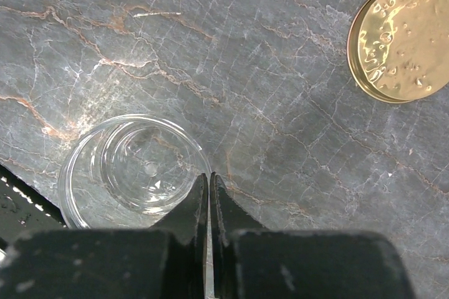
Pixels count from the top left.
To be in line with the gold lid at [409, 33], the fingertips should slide 140mm right.
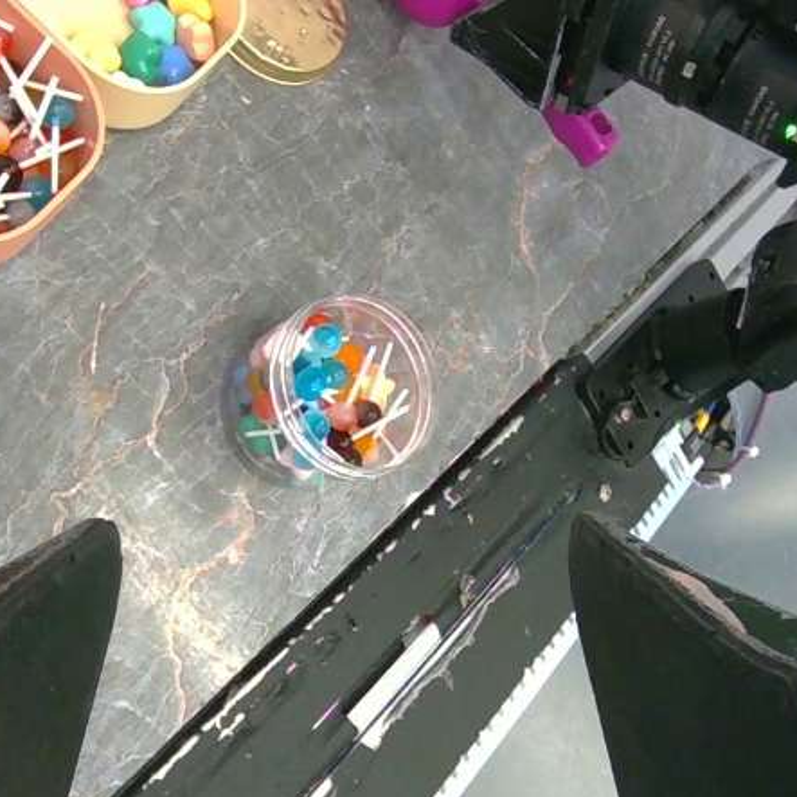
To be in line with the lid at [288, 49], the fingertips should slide 28mm left.
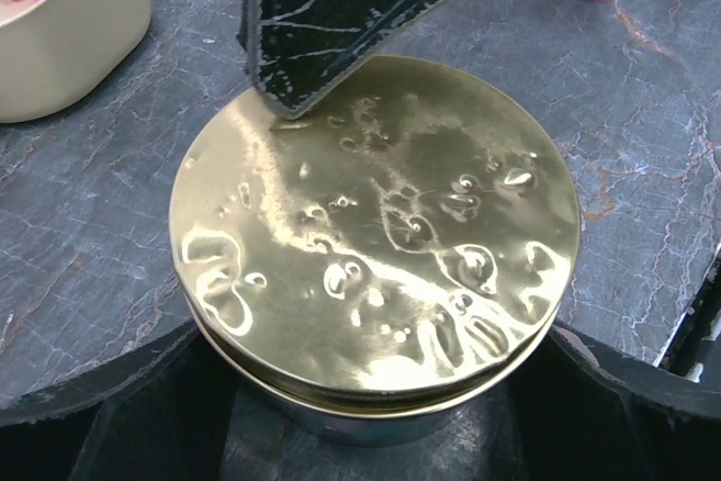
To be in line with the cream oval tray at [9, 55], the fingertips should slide 127mm left.
